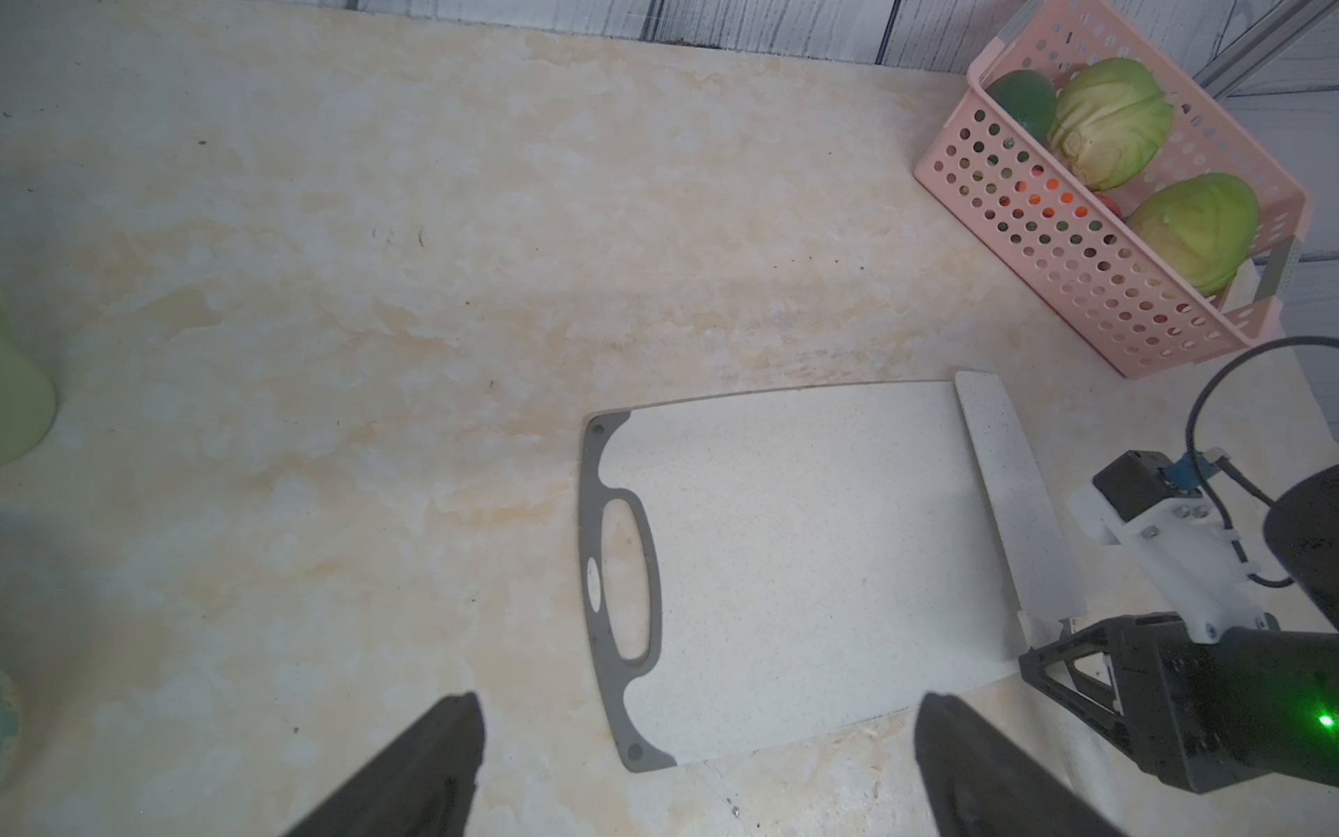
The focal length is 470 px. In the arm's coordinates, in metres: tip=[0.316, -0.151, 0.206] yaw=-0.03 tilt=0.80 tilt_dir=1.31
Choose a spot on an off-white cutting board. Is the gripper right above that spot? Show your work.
Off-white cutting board: pixel (798, 551)
Where the gripper would land: (603, 627)
Gap right in the image ≈ 0.123 m
Gap up in the image ≈ 0.041 m
Image right, in the arm's axes = (cos(yaw), sin(yaw)) = (cos(-0.03), sin(-0.03)) = (1.000, -0.030)
Image up, in the arm's axes = (-sin(yaw), cos(yaw)) = (0.030, 1.000)
Move = gap right · image right + gap up · image up = 0.123 · (1.000, -0.030) + 0.041 · (0.030, 1.000) = (0.124, 0.037) m
Goal = tip + move = (0.316, -0.151) + (0.124, 0.037) = (0.440, -0.114) m
Distance to move = √(0.124² + 0.037²) = 0.129 m
Lined up (within 0.02 m)? 0.129 ≥ 0.02, so no
